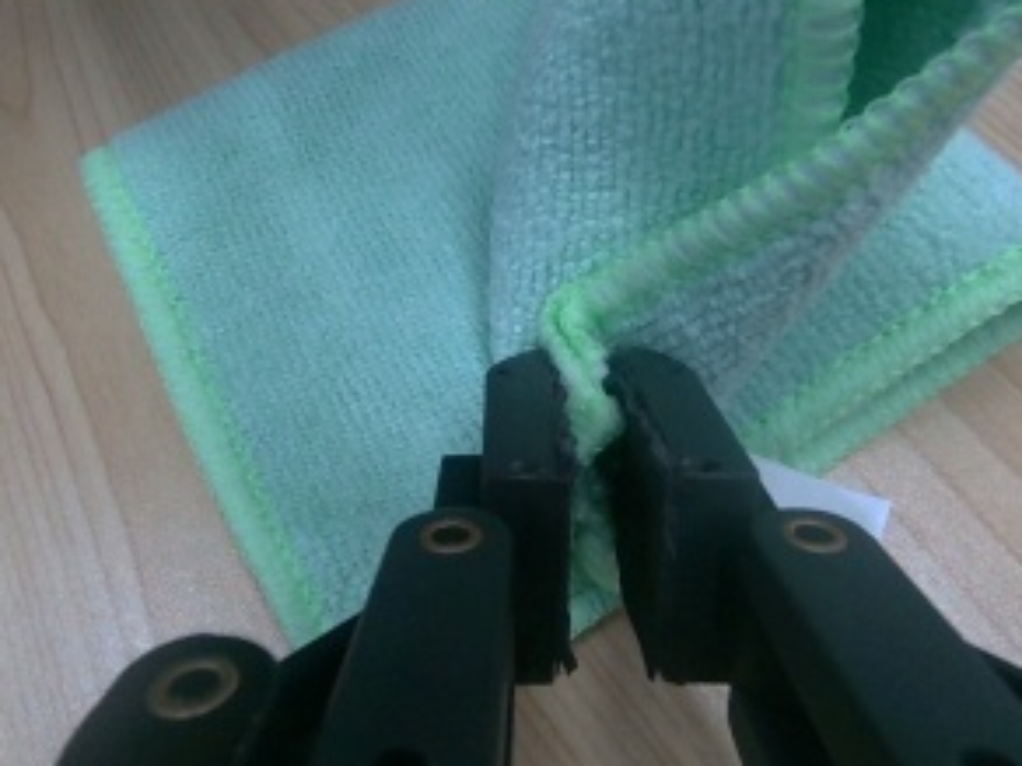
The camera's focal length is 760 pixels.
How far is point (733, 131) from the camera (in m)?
0.09
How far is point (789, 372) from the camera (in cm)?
9.5
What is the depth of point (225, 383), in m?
0.12
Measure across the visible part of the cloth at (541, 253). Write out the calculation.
True size ≈ 12.2 cm
Opposite edges: (166, 378), (970, 111)
Size in pixels = √((970 − 166)² + (378 − 111)²) = 847 px
